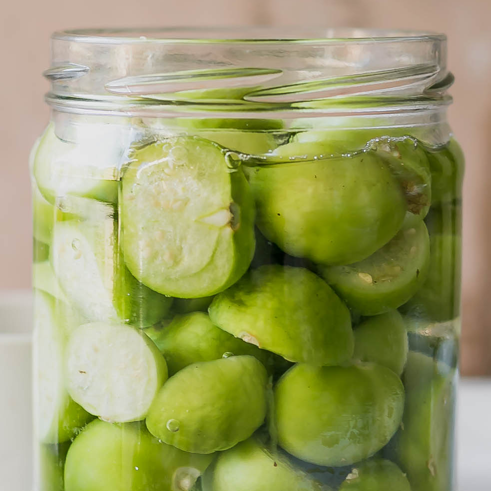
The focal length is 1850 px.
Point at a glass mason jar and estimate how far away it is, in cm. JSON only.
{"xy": [246, 319], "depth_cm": 36.8}
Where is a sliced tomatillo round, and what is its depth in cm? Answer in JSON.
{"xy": [186, 219], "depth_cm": 37.0}
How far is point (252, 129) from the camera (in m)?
0.38
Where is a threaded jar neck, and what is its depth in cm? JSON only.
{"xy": [246, 71], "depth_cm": 38.5}
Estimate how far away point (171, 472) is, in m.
0.38
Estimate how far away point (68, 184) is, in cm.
39.6
